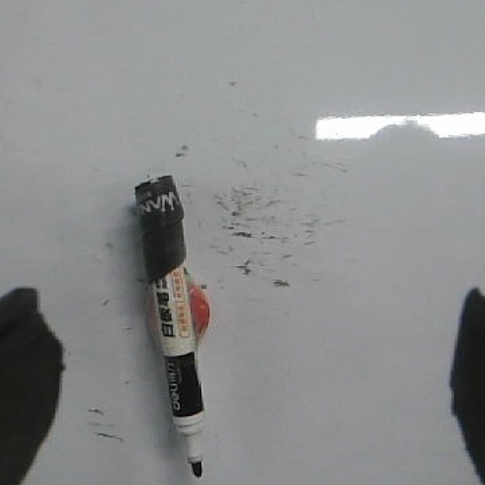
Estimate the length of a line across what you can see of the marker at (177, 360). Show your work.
Physical size ≈ 13.6 cm
Endpoints: (157, 178), (190, 467)
Size in the image = √((190 - 157)² + (467 - 178)²) = 291 px
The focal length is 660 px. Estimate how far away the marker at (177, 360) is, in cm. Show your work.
Depth = focal length × physical size / size in the image = 660 × 13.6 / 291 = 30.8 cm
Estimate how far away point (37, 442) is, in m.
0.104
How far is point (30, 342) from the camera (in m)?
0.100
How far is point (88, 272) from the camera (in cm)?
32.9
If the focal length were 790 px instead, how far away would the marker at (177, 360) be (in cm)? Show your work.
Depth = focal length × physical size / size in the image = 790 × 13.6 / 291 = 36.9 cm
